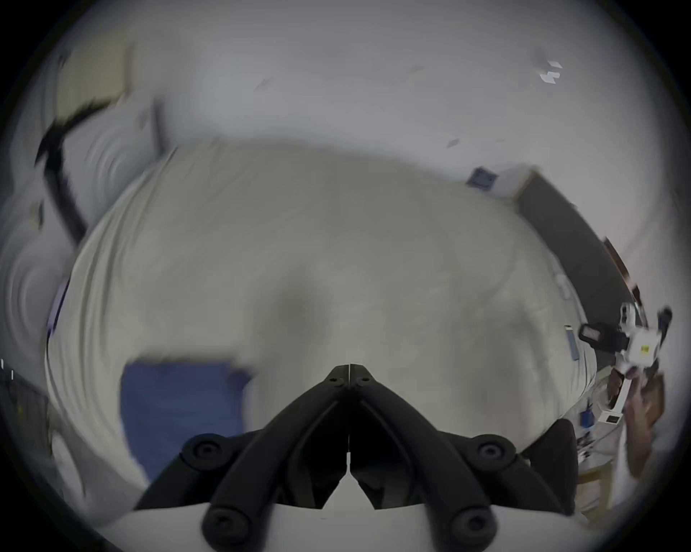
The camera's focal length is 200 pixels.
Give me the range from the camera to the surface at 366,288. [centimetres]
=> Maybe 36.4 centimetres.
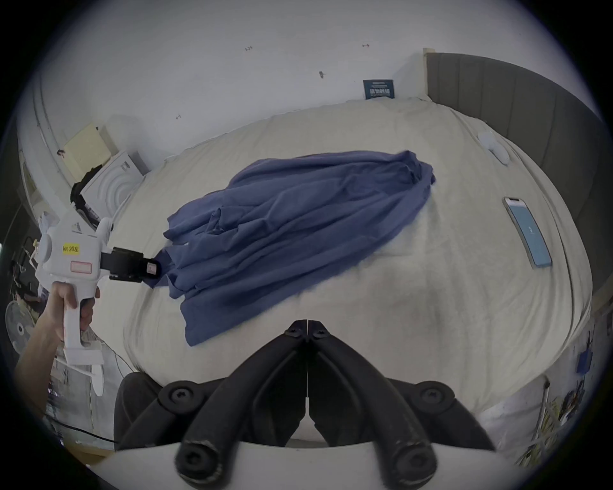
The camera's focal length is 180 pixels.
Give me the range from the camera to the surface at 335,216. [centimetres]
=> Maybe 23.8 centimetres.
